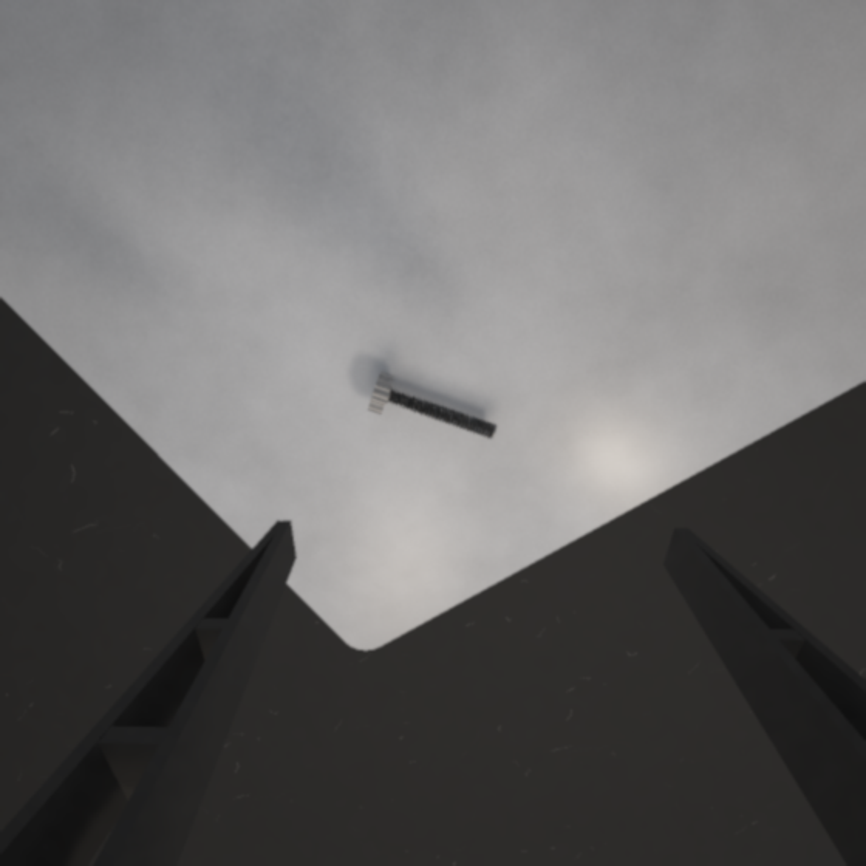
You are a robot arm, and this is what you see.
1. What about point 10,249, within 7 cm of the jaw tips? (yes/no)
no
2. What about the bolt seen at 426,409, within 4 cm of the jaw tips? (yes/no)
no
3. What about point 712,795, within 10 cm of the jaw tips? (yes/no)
no
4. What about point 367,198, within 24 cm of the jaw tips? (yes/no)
yes
